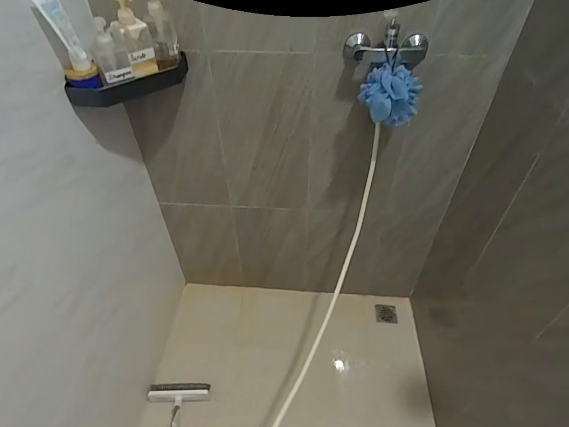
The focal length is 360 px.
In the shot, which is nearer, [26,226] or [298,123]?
[26,226]

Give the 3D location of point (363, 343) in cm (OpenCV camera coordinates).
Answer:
(33.1, 54.3, 152.0)

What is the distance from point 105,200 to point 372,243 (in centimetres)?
102.9

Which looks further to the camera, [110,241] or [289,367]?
[289,367]

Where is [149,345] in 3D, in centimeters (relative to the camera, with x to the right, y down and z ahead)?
(-50.8, 49.6, 136.5)

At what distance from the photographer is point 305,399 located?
1.357 metres

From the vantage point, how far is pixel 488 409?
3.174 feet

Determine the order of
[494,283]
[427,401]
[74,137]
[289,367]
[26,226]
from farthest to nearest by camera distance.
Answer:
1. [289,367]
2. [427,401]
3. [494,283]
4. [74,137]
5. [26,226]

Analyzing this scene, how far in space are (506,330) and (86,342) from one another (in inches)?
44.00

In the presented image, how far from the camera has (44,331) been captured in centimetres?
83.3

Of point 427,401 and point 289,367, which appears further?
point 289,367

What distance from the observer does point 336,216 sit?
135.8 cm

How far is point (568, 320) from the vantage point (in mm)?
716

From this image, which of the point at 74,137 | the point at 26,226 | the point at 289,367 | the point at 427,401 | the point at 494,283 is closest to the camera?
the point at 26,226

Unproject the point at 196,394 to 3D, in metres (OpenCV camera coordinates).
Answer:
(-0.328, 0.677, 1.357)

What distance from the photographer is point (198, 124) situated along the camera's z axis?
114.4 cm

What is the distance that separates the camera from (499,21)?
87.9 cm

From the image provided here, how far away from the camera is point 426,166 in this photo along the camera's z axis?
1.235 meters

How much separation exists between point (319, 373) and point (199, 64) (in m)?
1.169

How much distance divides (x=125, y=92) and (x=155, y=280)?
2.309 ft

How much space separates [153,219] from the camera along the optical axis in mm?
1348

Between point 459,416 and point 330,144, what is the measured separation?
0.932m

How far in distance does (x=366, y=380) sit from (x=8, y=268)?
1217 millimetres
